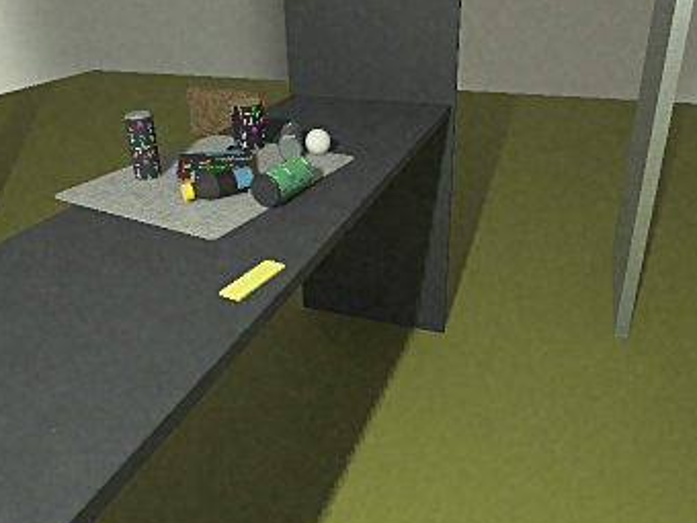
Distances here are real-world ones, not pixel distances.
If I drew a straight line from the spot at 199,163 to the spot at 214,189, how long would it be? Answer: Approximately 189 mm
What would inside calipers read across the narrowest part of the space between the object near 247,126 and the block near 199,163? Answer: Approximately 41 mm
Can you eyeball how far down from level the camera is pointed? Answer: Approximately 28 deg
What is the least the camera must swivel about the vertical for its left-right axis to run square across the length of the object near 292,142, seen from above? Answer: Approximately 2 deg
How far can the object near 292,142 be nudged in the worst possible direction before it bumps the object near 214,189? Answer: Approximately 149 mm
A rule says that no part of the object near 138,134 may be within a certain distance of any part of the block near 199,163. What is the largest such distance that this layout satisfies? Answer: Approximately 35 mm
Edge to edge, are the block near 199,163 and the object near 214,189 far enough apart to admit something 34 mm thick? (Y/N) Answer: Y
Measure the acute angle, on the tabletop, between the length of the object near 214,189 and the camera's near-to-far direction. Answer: Approximately 60 deg
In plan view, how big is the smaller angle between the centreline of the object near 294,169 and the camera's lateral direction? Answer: Approximately 63 deg
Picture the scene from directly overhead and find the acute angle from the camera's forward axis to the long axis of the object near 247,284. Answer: Approximately 31 deg
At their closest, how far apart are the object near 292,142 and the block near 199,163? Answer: Approximately 57 mm
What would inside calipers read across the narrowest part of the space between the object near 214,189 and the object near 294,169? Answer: Approximately 16 mm
